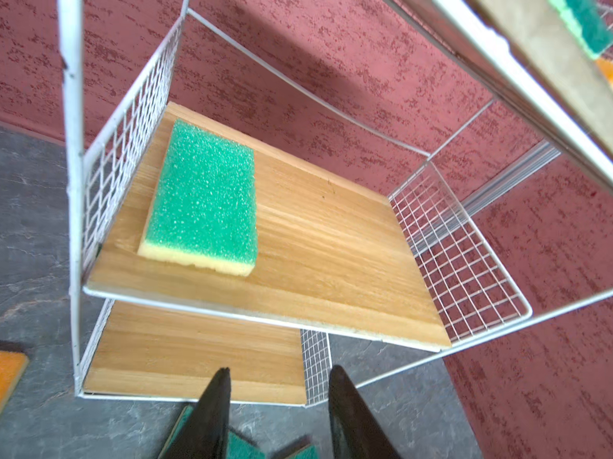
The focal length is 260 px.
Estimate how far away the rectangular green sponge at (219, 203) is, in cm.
17.1
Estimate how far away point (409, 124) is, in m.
0.513
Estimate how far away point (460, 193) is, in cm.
68.8
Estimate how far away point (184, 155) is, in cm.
19.3
